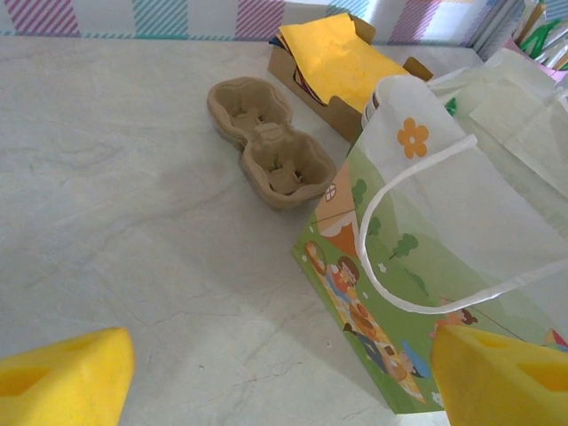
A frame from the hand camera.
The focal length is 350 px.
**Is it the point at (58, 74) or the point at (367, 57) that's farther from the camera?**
That would be the point at (367, 57).

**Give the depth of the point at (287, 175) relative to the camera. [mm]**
Around 475 millimetres.

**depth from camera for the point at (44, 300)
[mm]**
342 millimetres.

